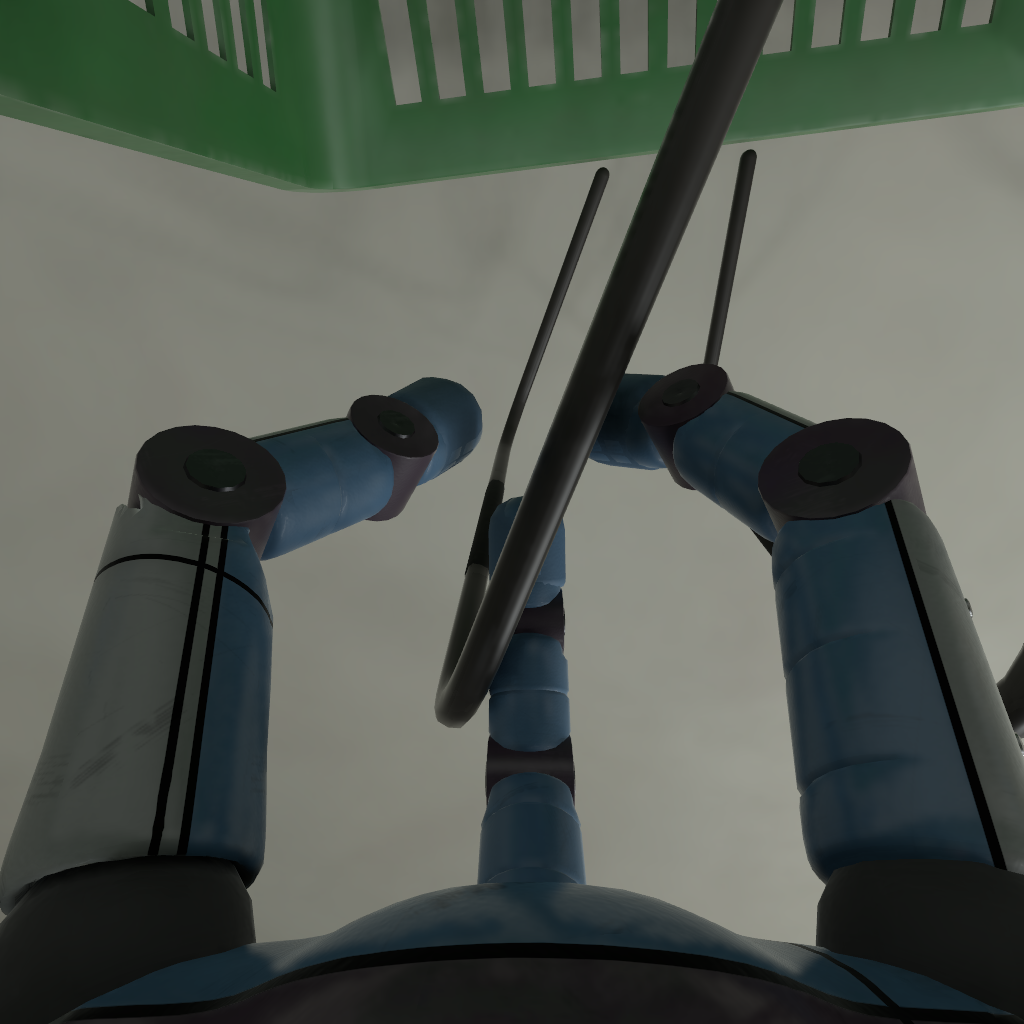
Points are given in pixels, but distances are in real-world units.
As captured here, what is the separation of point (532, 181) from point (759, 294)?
0.214 m

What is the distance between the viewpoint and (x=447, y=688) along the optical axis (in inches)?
5.46

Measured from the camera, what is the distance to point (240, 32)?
18.53 inches

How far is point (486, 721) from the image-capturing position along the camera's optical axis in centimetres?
71.5

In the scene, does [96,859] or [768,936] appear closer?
[96,859]

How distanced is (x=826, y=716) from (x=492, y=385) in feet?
1.731

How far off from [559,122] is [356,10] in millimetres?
115

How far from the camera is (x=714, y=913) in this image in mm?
820

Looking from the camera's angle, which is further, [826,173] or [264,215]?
[264,215]

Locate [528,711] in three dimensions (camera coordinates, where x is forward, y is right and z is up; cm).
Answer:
(12.7, 0.3, -4.2)

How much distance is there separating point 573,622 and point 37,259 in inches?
23.88

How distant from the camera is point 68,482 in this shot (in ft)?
2.047

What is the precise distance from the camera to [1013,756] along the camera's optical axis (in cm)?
5.1

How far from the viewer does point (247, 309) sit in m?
0.550

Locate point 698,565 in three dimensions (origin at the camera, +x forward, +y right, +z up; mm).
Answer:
(624, 190, -55)

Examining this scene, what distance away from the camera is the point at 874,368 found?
54.2 centimetres

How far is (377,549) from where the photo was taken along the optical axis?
0.636 metres

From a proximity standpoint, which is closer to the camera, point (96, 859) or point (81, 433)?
point (96, 859)

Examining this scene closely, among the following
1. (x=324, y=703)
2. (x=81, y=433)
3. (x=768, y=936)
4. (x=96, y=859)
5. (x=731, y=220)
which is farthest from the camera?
(x=768, y=936)

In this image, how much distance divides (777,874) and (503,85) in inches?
36.38

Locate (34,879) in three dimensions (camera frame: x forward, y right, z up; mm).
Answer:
(46, -36, -28)

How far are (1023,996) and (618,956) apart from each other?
32mm

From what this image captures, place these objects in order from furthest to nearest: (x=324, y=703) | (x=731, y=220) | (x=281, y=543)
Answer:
(x=324, y=703) → (x=731, y=220) → (x=281, y=543)
